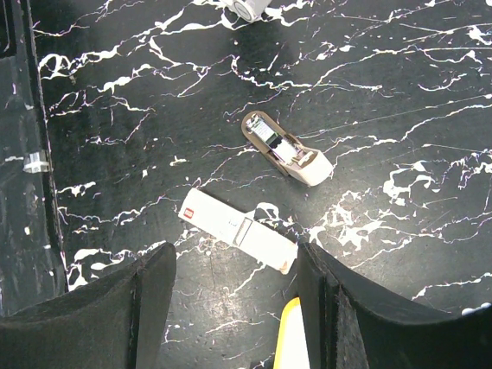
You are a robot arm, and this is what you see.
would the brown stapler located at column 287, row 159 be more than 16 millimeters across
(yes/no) yes
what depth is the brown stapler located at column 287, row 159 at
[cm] 28.4 centimeters
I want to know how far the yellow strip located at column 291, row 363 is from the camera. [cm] 26.0 centimeters
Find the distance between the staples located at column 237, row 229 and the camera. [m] 0.289 meters
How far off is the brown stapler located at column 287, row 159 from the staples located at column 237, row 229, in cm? 7.2 centimeters
